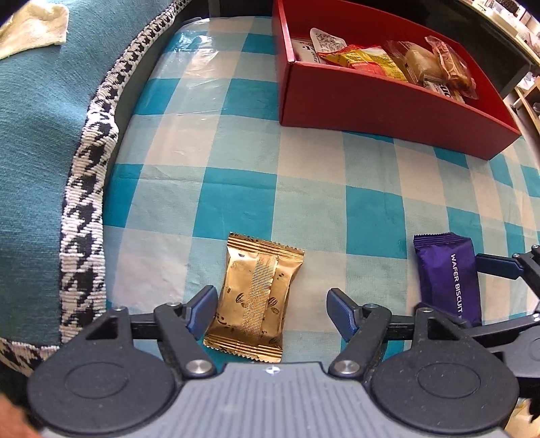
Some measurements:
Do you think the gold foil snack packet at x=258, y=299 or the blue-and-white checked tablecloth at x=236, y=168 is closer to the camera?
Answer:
The gold foil snack packet is nearer the lens.
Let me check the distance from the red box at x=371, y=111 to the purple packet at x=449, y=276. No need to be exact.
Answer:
That's roughly 14 centimetres.
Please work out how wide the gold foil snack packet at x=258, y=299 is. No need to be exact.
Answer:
It's about 4 centimetres across.
